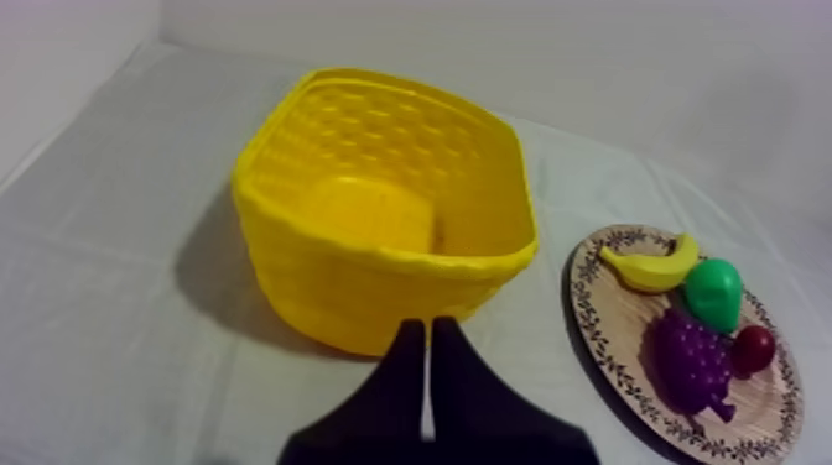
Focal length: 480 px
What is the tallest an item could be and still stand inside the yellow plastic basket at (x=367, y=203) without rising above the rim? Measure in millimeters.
about 111 mm
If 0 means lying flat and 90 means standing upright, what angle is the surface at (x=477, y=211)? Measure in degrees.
about 75°
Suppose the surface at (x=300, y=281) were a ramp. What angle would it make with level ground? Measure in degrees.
about 81°
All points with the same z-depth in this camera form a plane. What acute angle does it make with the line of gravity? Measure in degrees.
about 39°
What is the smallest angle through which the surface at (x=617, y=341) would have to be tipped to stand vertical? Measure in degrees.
about 83°
